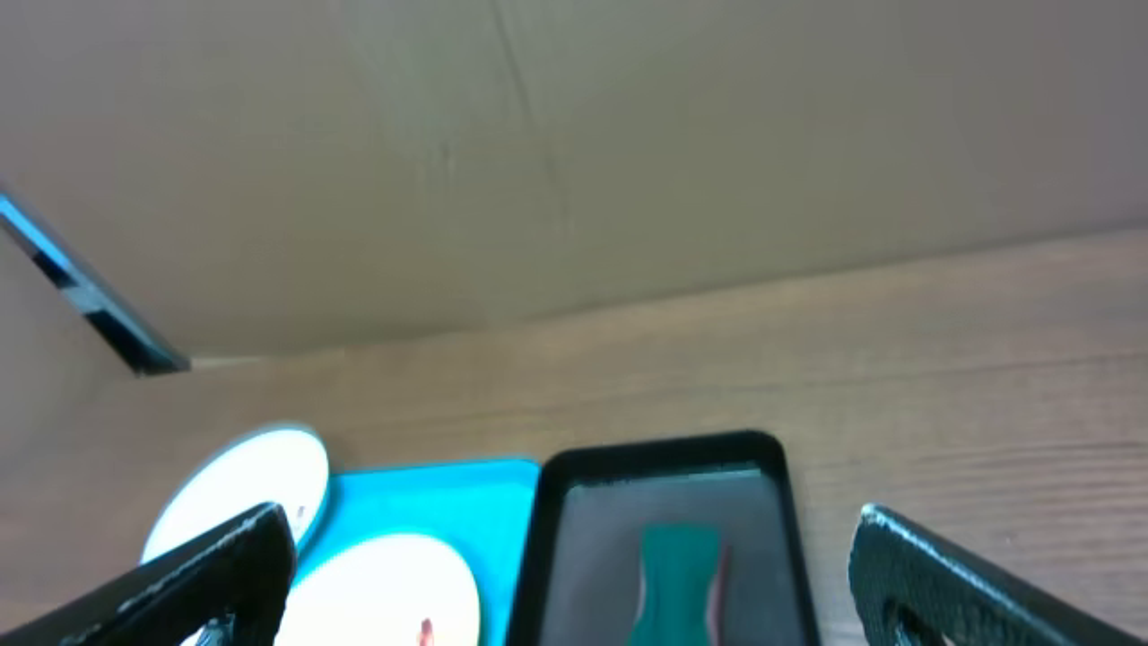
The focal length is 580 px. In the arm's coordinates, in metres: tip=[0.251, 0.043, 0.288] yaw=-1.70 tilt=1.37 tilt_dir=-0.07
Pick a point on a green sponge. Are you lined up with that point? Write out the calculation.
Green sponge: at (684, 549)
Spot straight below the gripper: below the picture
Offset right in the picture ≈ -0.005 m
Offset up in the picture ≈ 0.162 m
Picture right, in the arm's axes = (cos(yaw), sin(yaw)) = (cos(-1.70), sin(-1.70)) = (-0.129, -0.992)
Picture up, in the arm's axes = (-sin(yaw), cos(yaw)) = (0.992, -0.129)
Move = offset right × picture right + offset up × picture up = -0.005 × (-0.129, -0.992) + 0.162 × (0.992, -0.129) = (0.161, -0.016) m
Goal = tip + move = (0.251, 0.043) + (0.161, -0.016) = (0.412, 0.027) m
Length of the move = √(0.161² + (-0.016)²) = 0.162 m
Lined up (within 0.02 m)? 0.162 ≥ 0.02, so no
